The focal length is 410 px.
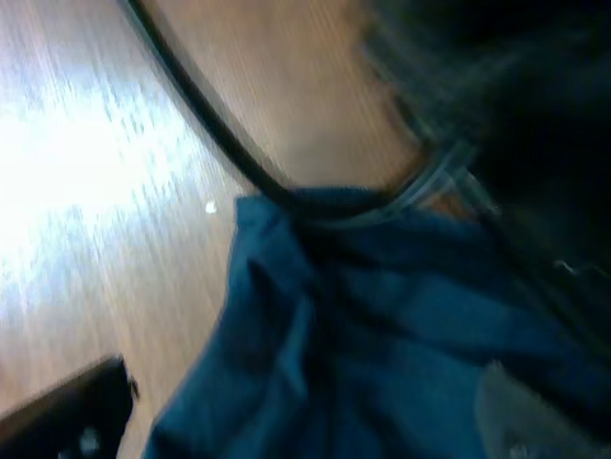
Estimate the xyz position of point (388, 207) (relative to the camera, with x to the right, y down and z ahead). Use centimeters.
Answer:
(3.5, -0.9, 17.4)

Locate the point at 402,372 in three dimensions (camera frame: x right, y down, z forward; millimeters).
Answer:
(40, 59, 170)

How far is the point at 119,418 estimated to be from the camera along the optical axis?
0.090 m

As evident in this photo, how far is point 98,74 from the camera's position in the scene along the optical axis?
24.0 cm

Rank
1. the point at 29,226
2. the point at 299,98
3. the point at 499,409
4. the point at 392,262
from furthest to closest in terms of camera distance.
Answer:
1. the point at 29,226
2. the point at 299,98
3. the point at 392,262
4. the point at 499,409

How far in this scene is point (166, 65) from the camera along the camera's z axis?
0.737 feet

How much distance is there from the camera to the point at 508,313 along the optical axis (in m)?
0.157

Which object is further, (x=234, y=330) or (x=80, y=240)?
(x=80, y=240)

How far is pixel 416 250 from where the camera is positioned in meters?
0.171

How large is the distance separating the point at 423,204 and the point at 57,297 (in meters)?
0.206

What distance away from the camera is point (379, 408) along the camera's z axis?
0.562 ft

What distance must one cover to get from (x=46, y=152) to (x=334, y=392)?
0.713ft

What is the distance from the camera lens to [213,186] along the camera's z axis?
20.7 cm

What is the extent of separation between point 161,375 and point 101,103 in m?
0.156

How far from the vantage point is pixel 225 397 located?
0.605 feet

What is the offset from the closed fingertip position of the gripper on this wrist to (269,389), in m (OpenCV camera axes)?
(-0.015, 0.035, 0.085)

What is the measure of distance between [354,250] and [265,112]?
0.265ft

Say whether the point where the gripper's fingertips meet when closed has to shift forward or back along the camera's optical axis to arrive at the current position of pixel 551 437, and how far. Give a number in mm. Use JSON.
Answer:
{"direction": "back", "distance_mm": 26}

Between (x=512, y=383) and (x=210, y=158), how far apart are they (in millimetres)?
170

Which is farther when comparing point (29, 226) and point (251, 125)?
point (29, 226)

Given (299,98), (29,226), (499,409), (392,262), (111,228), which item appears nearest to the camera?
(499,409)

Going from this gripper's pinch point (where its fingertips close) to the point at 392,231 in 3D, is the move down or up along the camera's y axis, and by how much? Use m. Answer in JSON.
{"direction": "up", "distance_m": 0.034}

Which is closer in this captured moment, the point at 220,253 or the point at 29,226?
the point at 220,253

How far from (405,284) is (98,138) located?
0.188 meters

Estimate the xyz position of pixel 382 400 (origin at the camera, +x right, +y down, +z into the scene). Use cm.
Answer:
(3.2, 7.1, 17.1)

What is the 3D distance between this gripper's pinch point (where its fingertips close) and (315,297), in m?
0.086

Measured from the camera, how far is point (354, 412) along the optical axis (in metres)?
0.174
